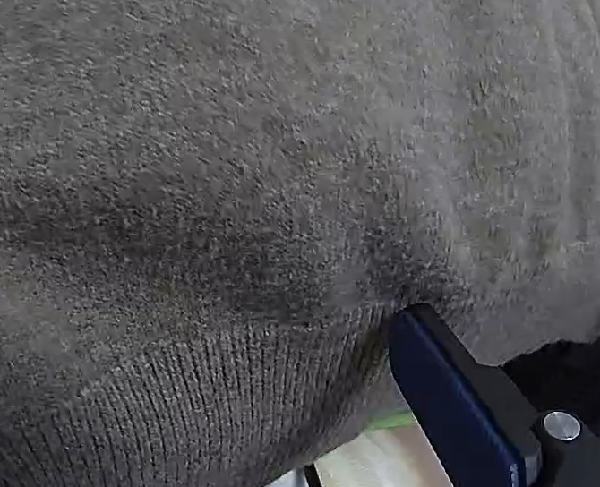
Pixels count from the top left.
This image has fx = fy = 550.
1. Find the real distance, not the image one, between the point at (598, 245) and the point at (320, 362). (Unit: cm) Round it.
12
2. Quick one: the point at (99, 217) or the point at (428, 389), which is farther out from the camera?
point at (428, 389)
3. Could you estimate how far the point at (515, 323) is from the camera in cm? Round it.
16
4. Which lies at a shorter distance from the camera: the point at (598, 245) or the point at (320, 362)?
point at (320, 362)
